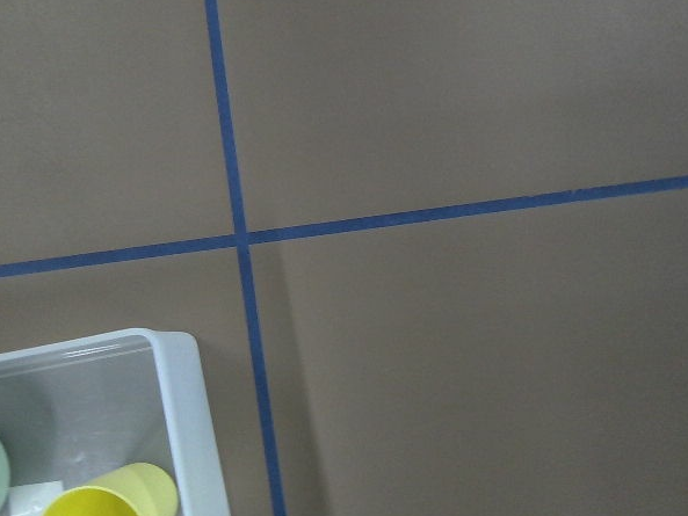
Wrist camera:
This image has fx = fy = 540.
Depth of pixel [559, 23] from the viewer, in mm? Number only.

442

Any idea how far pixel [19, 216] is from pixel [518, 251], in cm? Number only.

40.6

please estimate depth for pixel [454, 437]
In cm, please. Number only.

42.2

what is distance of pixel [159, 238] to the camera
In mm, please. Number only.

439

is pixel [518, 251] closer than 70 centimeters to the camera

Yes

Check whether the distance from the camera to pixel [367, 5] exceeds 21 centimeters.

Yes

